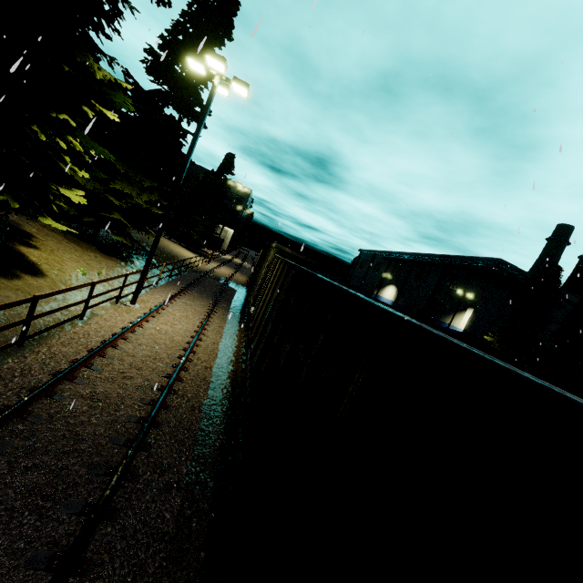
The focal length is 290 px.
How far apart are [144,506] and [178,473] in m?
0.93

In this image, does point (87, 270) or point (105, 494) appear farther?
point (87, 270)

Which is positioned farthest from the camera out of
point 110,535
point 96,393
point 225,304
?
point 225,304

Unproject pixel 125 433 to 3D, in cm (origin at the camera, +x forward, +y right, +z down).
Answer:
(569, -325, 277)

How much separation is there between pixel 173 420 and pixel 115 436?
1294 mm

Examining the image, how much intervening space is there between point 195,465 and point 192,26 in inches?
825

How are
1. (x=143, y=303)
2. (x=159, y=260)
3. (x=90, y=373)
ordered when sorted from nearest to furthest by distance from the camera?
(x=90, y=373) → (x=143, y=303) → (x=159, y=260)

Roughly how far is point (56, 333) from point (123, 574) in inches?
267

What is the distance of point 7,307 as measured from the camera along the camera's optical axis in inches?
240

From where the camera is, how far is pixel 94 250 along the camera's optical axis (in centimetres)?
1580

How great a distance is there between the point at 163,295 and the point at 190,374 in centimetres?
778

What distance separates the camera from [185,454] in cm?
592

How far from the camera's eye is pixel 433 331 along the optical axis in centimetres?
170

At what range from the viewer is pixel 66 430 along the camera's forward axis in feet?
17.1

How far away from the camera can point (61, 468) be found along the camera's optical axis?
4535mm

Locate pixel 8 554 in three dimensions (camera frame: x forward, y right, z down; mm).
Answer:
(3355, -3256, 3025)

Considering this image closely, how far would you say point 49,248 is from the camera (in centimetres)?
1252

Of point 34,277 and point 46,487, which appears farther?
point 34,277

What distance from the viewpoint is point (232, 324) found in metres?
15.6

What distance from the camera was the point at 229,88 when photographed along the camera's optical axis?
39.7 feet

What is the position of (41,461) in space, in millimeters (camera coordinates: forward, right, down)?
(4512, -3870, 2629)

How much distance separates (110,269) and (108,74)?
842cm
